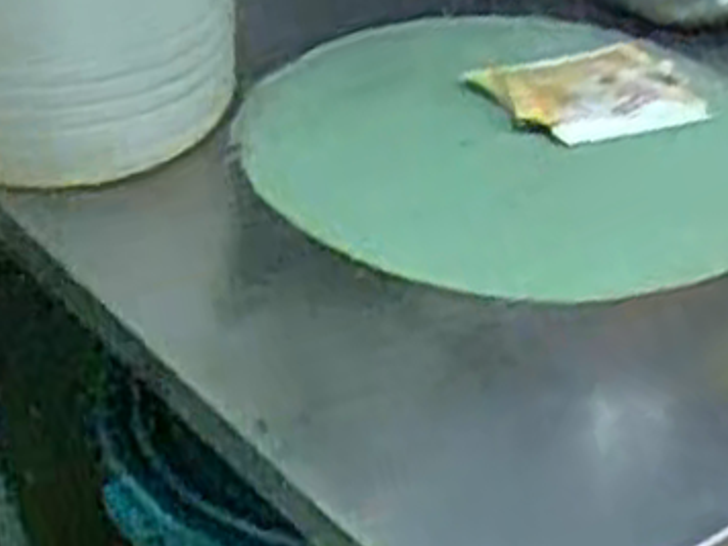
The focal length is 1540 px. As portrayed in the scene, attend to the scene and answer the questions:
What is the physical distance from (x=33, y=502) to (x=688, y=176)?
2.197 ft

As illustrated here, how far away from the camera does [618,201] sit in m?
1.385

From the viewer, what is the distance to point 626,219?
55.22 inches

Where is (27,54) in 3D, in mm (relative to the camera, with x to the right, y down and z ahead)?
(-255, -166, 1148)

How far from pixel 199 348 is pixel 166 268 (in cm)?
7.1

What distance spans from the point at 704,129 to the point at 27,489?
69.5 cm

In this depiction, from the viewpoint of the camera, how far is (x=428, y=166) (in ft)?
4.056

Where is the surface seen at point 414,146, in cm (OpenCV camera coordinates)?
(3.9, -10.0, 122.0)

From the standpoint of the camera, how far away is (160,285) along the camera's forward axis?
105.9 cm

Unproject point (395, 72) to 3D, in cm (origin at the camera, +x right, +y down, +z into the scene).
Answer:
(2.5, -15.8, 121.8)

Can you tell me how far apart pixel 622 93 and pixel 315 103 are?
24.7 cm

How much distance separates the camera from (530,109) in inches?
47.97

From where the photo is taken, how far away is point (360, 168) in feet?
3.920

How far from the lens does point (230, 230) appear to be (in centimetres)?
109.9

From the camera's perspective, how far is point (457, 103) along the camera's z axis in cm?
123.3

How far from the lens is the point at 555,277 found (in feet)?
4.587
